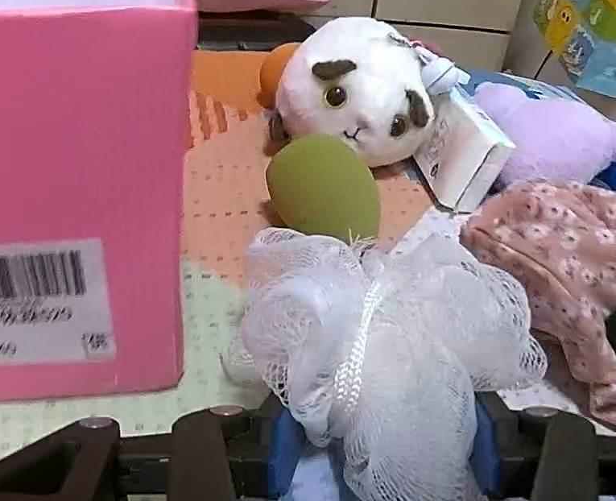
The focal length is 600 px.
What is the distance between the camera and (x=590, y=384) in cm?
17.1

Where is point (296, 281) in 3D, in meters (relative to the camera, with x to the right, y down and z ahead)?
(-0.002, 0.006, 0.127)

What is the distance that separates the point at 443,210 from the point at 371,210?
0.204ft

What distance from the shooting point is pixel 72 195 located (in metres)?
0.123

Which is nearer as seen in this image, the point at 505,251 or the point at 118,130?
the point at 118,130

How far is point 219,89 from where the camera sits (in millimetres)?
360

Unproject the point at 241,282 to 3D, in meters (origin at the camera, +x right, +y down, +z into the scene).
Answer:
(-0.024, 0.011, 0.216)

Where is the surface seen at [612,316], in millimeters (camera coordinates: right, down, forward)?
(89, 20, 160)

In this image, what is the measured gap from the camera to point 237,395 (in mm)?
172

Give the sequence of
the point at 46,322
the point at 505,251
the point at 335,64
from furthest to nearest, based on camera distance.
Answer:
1. the point at 335,64
2. the point at 505,251
3. the point at 46,322

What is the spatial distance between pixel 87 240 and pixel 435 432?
87 millimetres

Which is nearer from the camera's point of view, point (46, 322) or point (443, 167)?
point (46, 322)

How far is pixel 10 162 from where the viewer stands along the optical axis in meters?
0.114

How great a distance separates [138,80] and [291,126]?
0.557 feet

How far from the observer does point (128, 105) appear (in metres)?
0.115

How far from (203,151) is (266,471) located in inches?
8.42

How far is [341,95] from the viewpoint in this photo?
10.20 inches

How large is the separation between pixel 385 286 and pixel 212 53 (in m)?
0.331

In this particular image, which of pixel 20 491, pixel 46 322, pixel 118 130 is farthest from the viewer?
pixel 46 322

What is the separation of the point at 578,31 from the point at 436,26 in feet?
1.225

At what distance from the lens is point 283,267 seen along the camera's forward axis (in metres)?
0.148

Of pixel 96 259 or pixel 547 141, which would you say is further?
pixel 547 141

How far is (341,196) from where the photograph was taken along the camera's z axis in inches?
8.74
